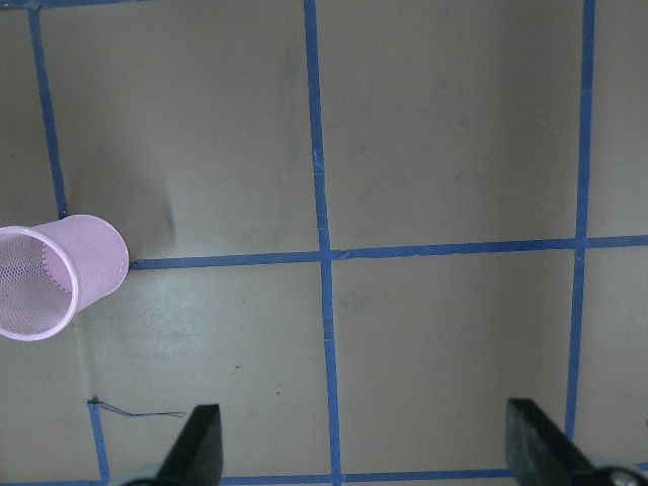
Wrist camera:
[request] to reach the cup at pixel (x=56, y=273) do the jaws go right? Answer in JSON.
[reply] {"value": false}
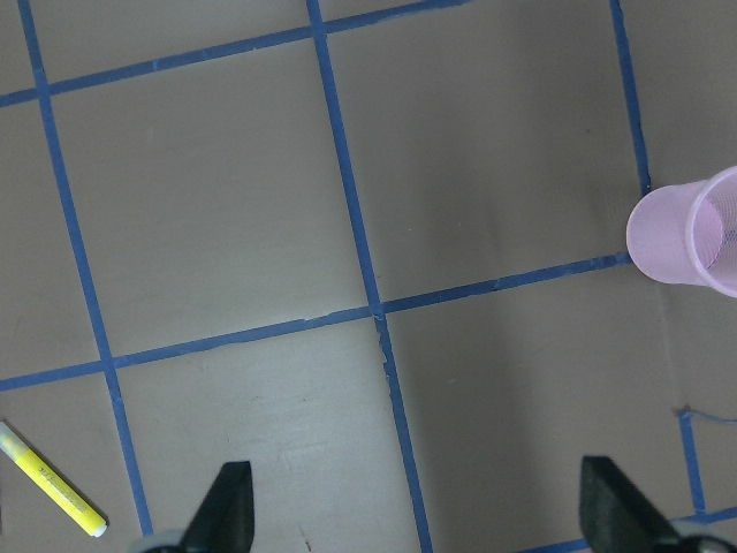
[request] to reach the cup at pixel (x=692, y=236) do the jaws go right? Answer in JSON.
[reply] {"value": true}
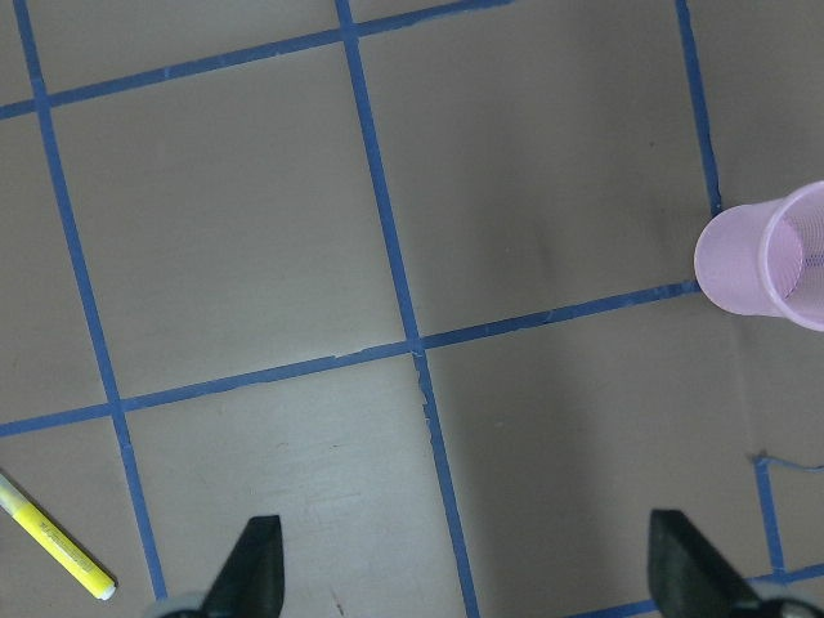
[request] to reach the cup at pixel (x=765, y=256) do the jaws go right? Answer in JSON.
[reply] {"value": true}
